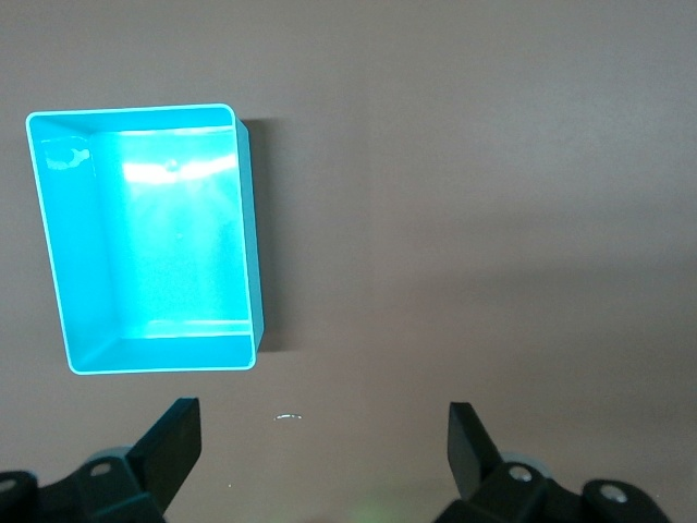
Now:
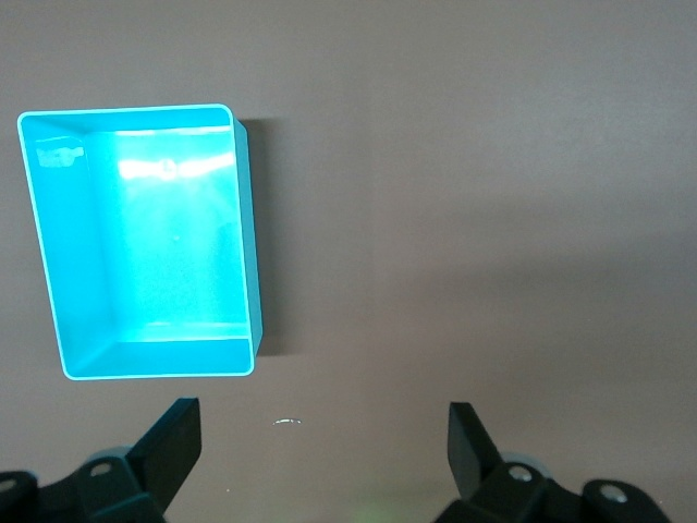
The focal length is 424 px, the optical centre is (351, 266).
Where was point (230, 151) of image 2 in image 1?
[232, 152]
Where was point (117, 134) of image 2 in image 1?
[122, 134]
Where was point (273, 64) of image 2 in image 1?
[274, 66]
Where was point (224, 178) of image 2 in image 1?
[226, 176]
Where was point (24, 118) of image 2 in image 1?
[32, 118]
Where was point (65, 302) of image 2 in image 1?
[71, 298]
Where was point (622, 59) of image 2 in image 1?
[614, 59]
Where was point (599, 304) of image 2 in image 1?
[595, 300]
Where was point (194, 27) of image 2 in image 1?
[197, 31]
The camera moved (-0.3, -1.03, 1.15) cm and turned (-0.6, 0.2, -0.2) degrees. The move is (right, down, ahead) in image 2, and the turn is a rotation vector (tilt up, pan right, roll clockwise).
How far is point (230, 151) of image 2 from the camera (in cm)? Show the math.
Match in image 1: (232, 152)
Lens distortion: small
Corrected for the turn = (232, 152) rotated by (0.6, -0.2, 0.2) degrees = (230, 147)
Parallax in y = 147 − 151 = -4 px, too small to triangulate
Depth by eye ≈ 57.0 cm
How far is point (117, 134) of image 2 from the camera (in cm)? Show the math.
Match in image 1: (122, 134)
Lens distortion: small
Corrected for the turn = (122, 134) rotated by (0.6, -0.2, 0.2) degrees = (120, 128)
Parallax in y = 128 − 134 = -6 px, too small to triangulate
Depth by eye ≈ 56.4 cm
